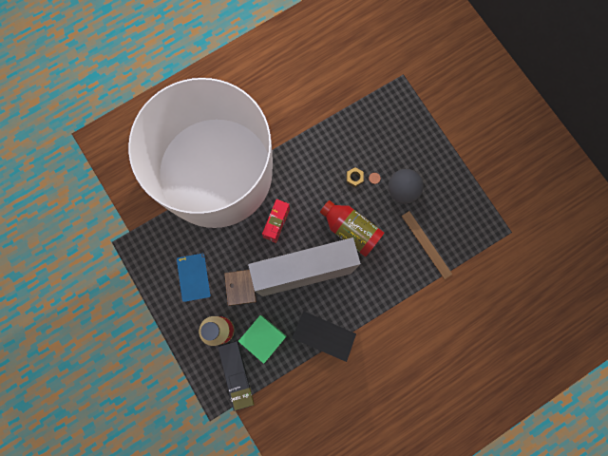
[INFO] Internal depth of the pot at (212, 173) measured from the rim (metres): 0.164
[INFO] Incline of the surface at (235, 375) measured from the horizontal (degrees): 0
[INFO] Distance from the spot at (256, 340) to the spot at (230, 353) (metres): 0.073
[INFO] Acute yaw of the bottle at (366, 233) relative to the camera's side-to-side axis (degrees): 38
